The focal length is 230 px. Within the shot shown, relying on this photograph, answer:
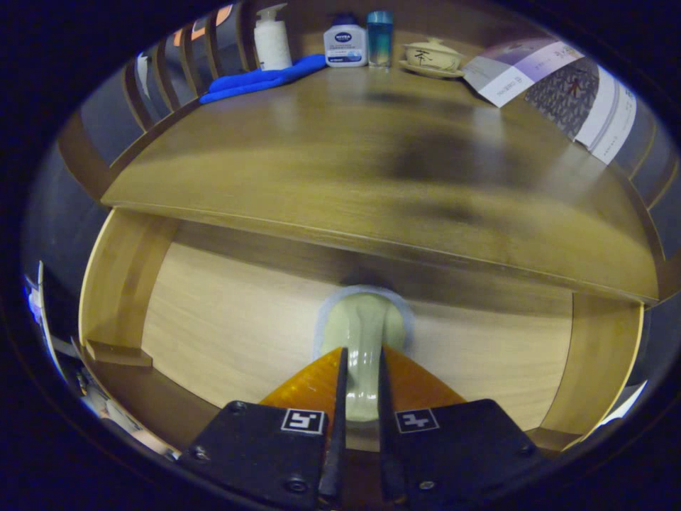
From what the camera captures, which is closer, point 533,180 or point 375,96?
point 533,180

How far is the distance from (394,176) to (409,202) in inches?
0.72

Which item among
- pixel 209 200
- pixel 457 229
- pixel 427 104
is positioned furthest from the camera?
pixel 427 104

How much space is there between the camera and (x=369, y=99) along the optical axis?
5.61 inches

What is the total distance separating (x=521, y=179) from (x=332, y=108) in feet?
0.461

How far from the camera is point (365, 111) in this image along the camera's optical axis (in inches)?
5.12

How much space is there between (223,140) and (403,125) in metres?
0.130

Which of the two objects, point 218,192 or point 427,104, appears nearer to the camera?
point 218,192

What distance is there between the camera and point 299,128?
0.124 metres

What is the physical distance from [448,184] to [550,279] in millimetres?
69

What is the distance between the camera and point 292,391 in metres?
0.083

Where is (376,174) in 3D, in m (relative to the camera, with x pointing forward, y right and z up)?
(0.096, 0.015, 0.042)

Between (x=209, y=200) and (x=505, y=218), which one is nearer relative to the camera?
(x=505, y=218)

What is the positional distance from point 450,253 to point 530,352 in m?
0.150

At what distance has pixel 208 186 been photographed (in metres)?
0.107

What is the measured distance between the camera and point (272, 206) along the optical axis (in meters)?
0.094

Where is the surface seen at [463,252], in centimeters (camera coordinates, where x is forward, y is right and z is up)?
(7.5, 4.5, 0.1)

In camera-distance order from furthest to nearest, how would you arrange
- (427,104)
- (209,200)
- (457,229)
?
(427,104) → (209,200) → (457,229)

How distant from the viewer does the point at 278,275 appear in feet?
0.570

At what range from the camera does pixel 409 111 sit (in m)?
0.128

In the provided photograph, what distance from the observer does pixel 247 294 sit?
0.555 ft

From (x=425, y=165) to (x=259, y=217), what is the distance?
0.269 feet

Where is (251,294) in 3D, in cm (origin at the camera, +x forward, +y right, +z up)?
(16.9, -7.1, -3.4)
